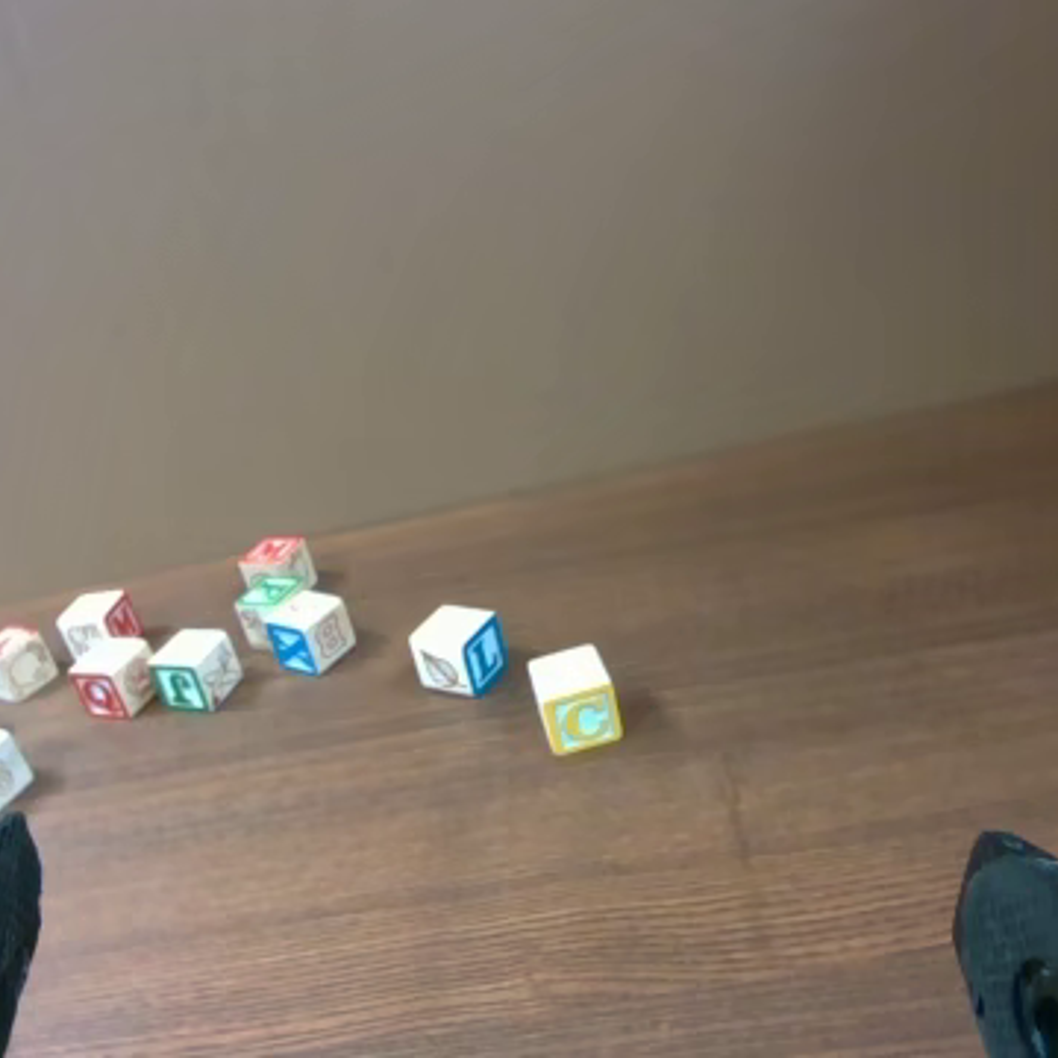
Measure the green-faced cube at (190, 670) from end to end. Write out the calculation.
Real size ≈ 4.3 cm
Edges: (151, 670), (239, 670)
Size in the image = 239 - 151 = 88 px
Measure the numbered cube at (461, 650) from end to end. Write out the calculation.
Real size ≈ 4.2 cm
Edges: (412, 650), (504, 650)
Size in the image = 504 - 412 = 92 px
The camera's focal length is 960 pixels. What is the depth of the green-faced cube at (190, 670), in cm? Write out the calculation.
Distance = focal length × real size / size in the image = 960 × 4.3 / 88 = 46.9 cm
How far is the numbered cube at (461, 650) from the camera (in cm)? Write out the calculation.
Distance = focal length × real size / size in the image = 960 × 4.2 / 92 = 43.8 cm
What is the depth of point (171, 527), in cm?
63.9
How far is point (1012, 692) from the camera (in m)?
0.366
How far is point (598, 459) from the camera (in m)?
0.628
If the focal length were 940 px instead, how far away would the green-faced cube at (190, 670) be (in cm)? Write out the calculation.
Distance = focal length × real size / size in the image = 940 × 4.3 / 88 = 45.9 cm
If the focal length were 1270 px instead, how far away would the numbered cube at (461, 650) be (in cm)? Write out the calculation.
Distance = focal length × real size / size in the image = 1270 × 4.2 / 92 = 58.0 cm
